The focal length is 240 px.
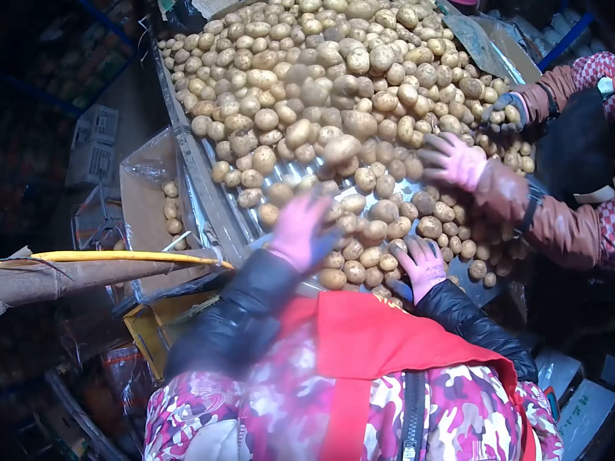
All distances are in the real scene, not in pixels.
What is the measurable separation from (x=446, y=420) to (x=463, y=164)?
17.69 inches

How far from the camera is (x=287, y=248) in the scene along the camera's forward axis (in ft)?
1.271

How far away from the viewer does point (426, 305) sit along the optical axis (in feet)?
1.381

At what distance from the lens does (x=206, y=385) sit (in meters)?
0.204

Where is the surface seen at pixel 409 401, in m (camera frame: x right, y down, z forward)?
(0.078, 0.129, 0.133)

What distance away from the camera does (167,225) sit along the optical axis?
0.714 meters

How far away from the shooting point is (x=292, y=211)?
1.335 feet

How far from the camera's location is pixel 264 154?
47.3cm

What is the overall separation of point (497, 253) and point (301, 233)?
51.0 cm

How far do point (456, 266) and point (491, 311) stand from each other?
1.100 feet

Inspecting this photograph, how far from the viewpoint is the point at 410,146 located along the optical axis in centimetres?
47.2

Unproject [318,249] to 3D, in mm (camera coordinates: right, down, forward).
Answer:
(18, 31, 396)

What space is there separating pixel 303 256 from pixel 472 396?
313 mm

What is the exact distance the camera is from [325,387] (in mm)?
151

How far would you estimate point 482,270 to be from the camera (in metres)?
0.453

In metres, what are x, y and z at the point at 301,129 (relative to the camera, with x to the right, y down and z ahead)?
(-0.012, -0.206, 0.453)
